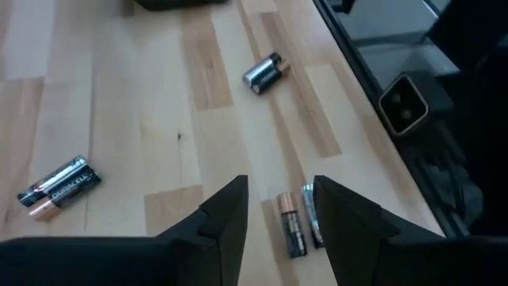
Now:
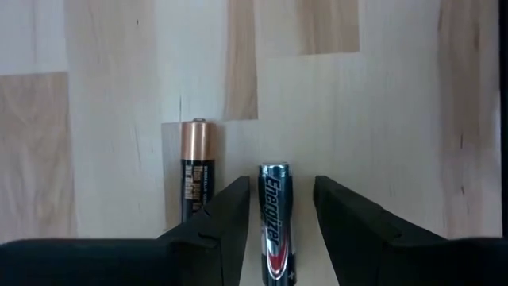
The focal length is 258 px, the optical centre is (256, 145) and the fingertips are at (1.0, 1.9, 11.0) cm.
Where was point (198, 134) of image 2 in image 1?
[287, 198]
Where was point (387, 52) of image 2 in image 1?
[355, 157]
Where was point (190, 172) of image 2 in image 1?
[290, 217]
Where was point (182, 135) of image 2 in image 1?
[278, 201]
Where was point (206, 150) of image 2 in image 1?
[292, 205]
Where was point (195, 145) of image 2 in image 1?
[287, 204]
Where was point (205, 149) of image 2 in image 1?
[292, 205]
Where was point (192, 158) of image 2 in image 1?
[288, 210]
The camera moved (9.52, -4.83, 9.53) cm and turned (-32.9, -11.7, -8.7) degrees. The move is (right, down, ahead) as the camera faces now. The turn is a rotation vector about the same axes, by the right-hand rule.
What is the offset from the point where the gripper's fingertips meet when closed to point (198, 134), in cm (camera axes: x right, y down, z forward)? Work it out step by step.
Match in image 1: (287, 198)
Lens distortion: small
Without the rotation = (287, 198) rotated by (32.9, 11.7, 8.7) degrees = (350, 53)
Shift in x = 350 − 198 = 152 px
Pixels from centre = 350 − 256 = 94 px
Depth = (focal length × move right − pixels from centre × move ahead) ÷ shift = (258 × 9.52 − 94 × 9.53) ÷ 152 = (2456.16 − 895.82) ÷ 152 = 1560.34 ÷ 152 = 10.3 cm
Right of the camera = (x − centre x) × depth ÷ focal length = (198 − 256) × 10.3 ÷ 258 = -2.3 cm
Down from the camera = (y − centre y) × depth ÷ focal length = (134 − 145) × 10.3 ÷ 258 = -0.4 cm
From the fingertips = (right, down, depth) − fingertips = (-2.3, -0.4, 10.3) − (1.0, 1.9, 11.0) = (-3.3, -2.3, -0.7) cm
If I closed now, would that point be between the fingertips? no
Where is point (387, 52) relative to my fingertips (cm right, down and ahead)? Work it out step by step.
Match in image 1: (355, 157)
Lens distortion: small
Without the rotation = (355, 157) rotated by (32.9, 11.7, 8.7) degrees = (453, 12)
Shift in x = 453 − 387 = 66 px
Pixels from centre = 453 − 256 = 197 px
Depth = (focal length × move right − pixels from centre × move ahead) ÷ shift = (258 × 9.52 − 197 × 9.53) ÷ 66 = (2456.16 − 1877.41) ÷ 66 = 578.75 ÷ 66 = 8.8 cm
Right of the camera = (x − centre x) × depth ÷ focal length = (387 − 256) × 8.8 ÷ 258 = 4.5 cm
Down from the camera = (y − centre y) × depth ÷ focal length = (52 − 145) × 8.8 ÷ 258 = -3.2 cm
From the fingertips = (right, down, depth) − fingertips = (4.5, -3.2, 8.8) − (1.0, 1.9, 11.0) = (3.5, -5.1, -2.2) cm
If I closed now, would that point be between the fingertips? no
